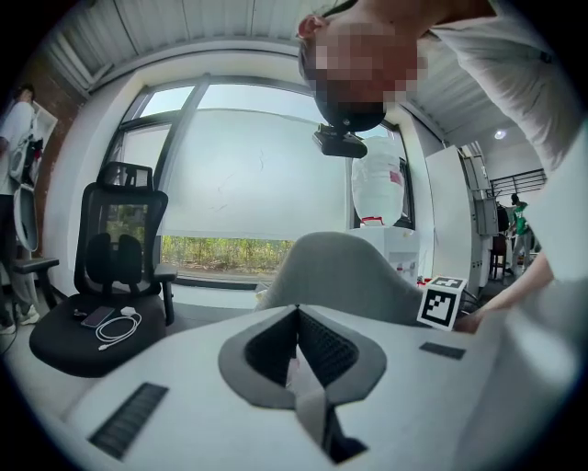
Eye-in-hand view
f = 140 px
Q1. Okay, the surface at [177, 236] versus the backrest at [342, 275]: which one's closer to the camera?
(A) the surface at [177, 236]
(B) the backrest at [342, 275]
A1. B

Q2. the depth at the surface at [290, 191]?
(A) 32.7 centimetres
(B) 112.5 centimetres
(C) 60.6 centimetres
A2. B

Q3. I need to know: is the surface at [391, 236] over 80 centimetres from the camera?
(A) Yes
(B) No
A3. B

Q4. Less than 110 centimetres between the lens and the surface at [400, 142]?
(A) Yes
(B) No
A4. B

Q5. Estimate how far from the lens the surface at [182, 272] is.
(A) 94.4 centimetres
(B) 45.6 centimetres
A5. A

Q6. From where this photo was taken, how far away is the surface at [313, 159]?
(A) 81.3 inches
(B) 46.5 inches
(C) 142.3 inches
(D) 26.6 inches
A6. B

